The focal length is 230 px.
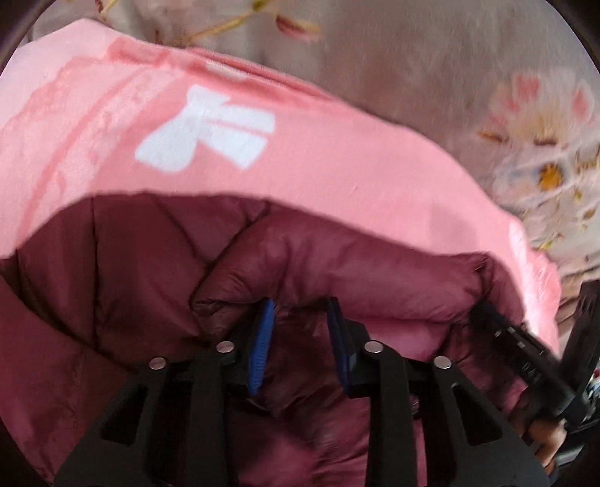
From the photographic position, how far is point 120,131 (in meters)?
0.113

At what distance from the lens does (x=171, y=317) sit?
0.293ft

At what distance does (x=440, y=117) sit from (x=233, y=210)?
0.255m

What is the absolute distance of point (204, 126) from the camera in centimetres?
14.9

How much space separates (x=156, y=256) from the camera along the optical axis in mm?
92

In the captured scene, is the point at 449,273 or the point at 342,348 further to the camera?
the point at 449,273

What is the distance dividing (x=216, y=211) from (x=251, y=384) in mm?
83

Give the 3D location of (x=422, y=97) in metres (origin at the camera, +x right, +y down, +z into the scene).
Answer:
(0.133, -0.159, 0.186)

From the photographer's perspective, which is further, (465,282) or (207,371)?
(465,282)

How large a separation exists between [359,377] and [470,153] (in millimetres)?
337

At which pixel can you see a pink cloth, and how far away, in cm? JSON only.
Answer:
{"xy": [338, 161], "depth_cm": 18.2}

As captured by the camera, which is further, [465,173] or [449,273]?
[465,173]

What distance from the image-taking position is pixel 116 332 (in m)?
0.076

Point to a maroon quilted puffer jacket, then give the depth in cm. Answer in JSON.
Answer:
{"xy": [143, 262], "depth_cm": 8.7}

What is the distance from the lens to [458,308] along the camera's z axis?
15.2cm

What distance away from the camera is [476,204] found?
0.252 metres

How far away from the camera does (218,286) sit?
0.328 feet

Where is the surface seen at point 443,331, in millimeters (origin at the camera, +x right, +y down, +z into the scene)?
(118, 72, 153)

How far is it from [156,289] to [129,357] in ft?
0.120
